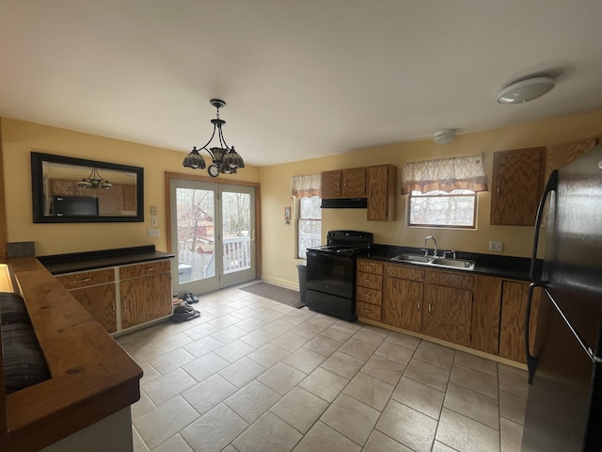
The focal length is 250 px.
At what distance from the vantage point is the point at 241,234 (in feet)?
16.0

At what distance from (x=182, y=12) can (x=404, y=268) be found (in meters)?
2.92

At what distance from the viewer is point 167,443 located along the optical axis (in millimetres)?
1554

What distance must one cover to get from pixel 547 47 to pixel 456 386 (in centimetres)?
248

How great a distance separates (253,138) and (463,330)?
3.26 meters

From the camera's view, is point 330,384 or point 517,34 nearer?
point 517,34

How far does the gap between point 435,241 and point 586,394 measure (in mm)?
2618

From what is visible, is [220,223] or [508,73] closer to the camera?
[508,73]

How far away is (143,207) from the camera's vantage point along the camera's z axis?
348 centimetres

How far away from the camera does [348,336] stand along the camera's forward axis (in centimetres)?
291

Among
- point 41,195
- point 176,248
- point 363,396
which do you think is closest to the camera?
point 363,396

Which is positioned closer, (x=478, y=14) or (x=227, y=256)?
(x=478, y=14)

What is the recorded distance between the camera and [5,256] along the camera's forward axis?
2539 mm

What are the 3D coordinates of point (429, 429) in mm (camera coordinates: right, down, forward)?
(874, 1387, 1679)

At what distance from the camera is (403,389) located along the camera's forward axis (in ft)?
6.72

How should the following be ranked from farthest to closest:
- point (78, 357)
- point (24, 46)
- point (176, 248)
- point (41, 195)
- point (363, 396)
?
point (176, 248), point (41, 195), point (363, 396), point (24, 46), point (78, 357)

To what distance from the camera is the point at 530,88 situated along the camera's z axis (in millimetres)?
1747

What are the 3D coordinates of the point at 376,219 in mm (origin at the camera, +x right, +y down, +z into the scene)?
(1035, -84, 3369)

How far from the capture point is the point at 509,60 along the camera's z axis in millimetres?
1541

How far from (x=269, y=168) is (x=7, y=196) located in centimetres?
349

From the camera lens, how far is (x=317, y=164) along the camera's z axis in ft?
13.9

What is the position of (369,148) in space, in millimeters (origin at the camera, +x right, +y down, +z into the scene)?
(1009, -1148, 3648)

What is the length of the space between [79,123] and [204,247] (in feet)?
7.51
